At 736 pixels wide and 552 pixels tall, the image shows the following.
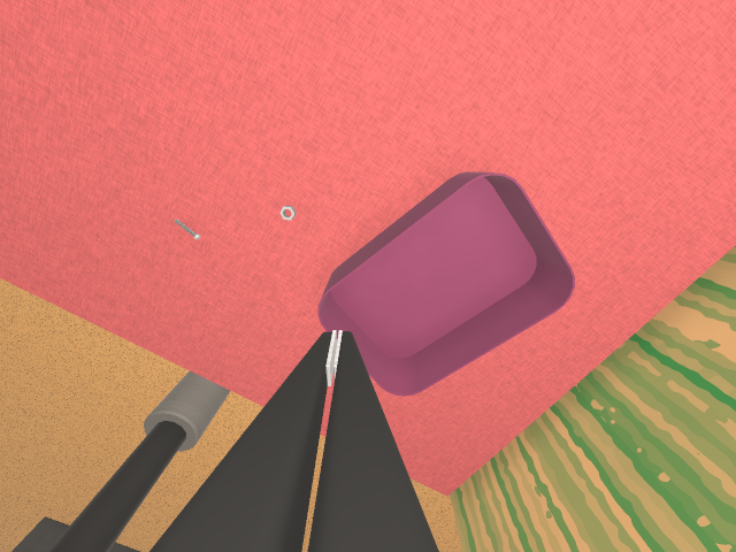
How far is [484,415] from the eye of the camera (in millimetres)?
469

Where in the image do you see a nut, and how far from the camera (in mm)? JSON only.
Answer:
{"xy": [292, 213], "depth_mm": 355}

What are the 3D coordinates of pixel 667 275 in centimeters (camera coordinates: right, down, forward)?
(39.1, -0.1, 37.7)

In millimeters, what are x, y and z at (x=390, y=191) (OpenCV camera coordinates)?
(27, -102, 350)

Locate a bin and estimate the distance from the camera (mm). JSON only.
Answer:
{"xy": [447, 282], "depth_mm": 386}

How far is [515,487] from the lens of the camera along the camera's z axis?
0.459 m

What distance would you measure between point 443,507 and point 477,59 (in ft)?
7.687

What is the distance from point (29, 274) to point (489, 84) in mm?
642

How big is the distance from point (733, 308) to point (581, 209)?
21.5 cm

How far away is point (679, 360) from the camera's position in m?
0.365

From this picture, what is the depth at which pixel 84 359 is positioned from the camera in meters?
1.525

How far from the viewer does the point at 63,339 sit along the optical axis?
4.874 feet

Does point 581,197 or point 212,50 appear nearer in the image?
point 212,50

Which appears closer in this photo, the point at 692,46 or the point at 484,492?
the point at 692,46

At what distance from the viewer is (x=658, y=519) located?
0.309 meters

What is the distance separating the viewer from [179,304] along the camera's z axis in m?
0.413

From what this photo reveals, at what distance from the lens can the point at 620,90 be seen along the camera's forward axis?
0.307m

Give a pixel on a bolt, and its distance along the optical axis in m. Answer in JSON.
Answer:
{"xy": [189, 230], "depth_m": 0.369}

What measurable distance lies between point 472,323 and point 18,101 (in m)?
0.602

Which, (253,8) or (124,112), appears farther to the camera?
(124,112)
